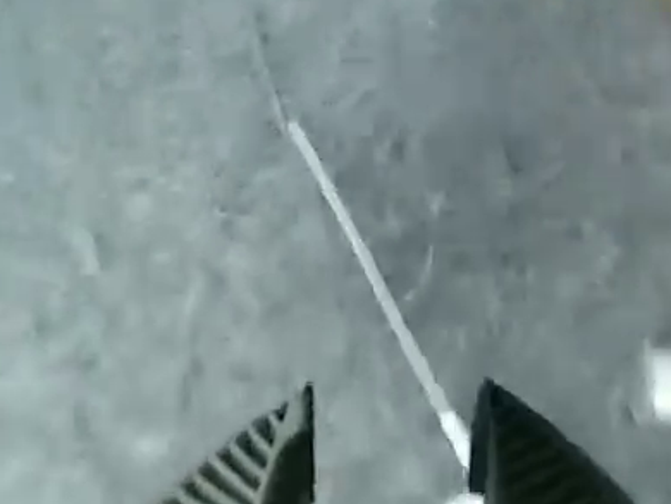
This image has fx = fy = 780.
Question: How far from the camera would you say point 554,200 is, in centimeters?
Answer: 19.3 cm

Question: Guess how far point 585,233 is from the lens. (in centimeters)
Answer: 18.9 cm

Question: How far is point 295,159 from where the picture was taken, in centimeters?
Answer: 21.1 cm

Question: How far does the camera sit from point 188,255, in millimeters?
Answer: 212 mm

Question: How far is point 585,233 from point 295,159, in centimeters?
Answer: 7.8 cm

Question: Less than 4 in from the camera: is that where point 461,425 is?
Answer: No

